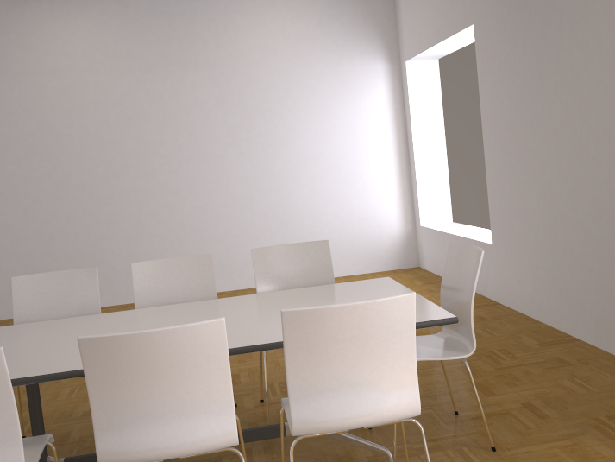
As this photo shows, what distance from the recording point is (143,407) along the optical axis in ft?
8.57

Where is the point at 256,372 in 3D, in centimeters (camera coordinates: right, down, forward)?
(-35, 98, 534)

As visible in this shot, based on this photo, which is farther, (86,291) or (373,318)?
(86,291)

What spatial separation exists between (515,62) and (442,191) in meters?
3.36

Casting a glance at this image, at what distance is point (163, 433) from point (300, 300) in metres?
1.35

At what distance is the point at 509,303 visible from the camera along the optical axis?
648 centimetres

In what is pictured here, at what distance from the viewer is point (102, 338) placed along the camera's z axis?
2.50 meters

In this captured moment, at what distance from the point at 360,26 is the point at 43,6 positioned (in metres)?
3.54

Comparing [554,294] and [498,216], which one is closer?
[554,294]

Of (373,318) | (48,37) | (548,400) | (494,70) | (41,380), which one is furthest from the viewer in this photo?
(48,37)

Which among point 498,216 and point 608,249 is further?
point 498,216

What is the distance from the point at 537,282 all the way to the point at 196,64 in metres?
4.82

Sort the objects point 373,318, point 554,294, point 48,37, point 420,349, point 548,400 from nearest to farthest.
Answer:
point 373,318 < point 420,349 < point 548,400 < point 554,294 < point 48,37

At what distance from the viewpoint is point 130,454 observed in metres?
2.62

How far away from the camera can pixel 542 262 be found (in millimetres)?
5697

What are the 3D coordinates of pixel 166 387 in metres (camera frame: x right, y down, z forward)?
(-0.47, 0.52, 2.60)

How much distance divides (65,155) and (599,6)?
6128 mm

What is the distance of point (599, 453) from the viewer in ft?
11.0

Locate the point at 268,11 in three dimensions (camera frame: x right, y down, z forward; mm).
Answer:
(-447, -2533, 8828)

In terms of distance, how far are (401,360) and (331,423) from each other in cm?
33

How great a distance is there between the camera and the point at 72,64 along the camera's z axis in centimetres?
860

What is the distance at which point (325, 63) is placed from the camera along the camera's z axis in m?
8.96

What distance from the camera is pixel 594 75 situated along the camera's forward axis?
4.61 metres
